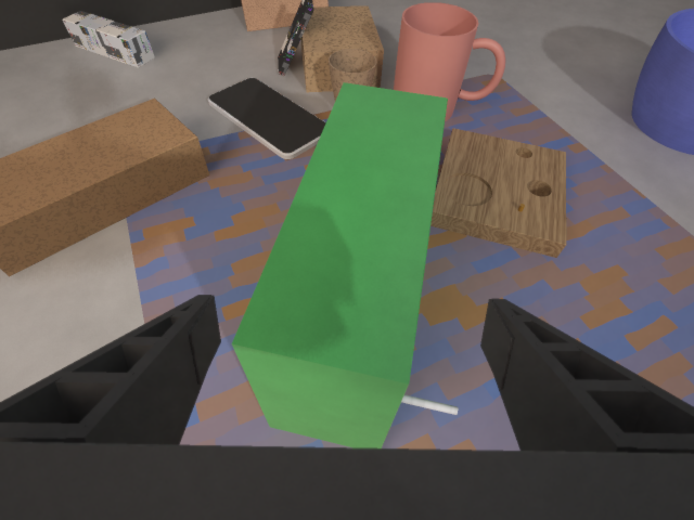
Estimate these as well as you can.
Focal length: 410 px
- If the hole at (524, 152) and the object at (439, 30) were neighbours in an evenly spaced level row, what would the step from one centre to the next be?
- 0.14 m
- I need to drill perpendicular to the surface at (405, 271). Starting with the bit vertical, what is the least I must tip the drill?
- 0 deg
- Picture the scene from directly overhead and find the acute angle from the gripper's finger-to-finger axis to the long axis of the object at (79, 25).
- 26 deg
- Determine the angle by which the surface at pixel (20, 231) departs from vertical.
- 0 deg
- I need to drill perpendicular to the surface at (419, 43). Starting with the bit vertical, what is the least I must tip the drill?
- 90 deg
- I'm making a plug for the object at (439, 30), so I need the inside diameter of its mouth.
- 0.08 m
